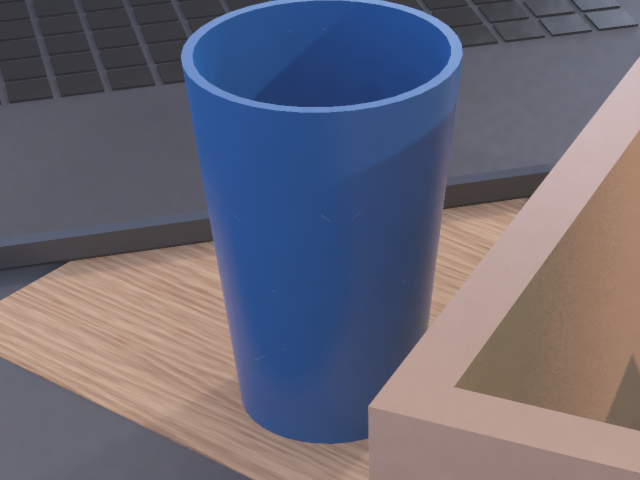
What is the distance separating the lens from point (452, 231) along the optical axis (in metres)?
0.656

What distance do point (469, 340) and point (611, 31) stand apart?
0.411m

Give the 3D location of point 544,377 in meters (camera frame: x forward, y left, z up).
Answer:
(0.418, -0.047, -0.029)

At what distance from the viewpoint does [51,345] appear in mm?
601

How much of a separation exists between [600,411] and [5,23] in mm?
389

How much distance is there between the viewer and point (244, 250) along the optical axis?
20.64 inches

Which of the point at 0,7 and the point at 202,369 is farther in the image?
the point at 0,7

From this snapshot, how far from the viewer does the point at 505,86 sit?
0.724m

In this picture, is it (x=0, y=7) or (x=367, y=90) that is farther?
(x=0, y=7)

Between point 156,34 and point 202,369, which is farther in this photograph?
point 156,34

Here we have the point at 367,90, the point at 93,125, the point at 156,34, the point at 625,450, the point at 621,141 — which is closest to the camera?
the point at 625,450

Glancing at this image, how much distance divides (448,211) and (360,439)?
13.5cm

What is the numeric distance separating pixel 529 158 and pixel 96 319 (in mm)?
162

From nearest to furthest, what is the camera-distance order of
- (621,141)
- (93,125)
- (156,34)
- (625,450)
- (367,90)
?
(625,450), (621,141), (367,90), (93,125), (156,34)

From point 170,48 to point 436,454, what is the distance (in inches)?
16.75

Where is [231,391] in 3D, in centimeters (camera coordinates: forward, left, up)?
(57.7, 2.6, -4.4)

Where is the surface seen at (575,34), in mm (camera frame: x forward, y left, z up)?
(763, -99, 79)

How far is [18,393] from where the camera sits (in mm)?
579

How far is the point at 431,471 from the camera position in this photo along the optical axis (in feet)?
1.175

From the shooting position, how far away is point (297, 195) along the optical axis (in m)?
0.505

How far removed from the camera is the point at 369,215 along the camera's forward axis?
0.510m

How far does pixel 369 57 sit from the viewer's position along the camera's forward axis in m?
0.555

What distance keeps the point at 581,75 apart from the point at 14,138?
0.209 metres
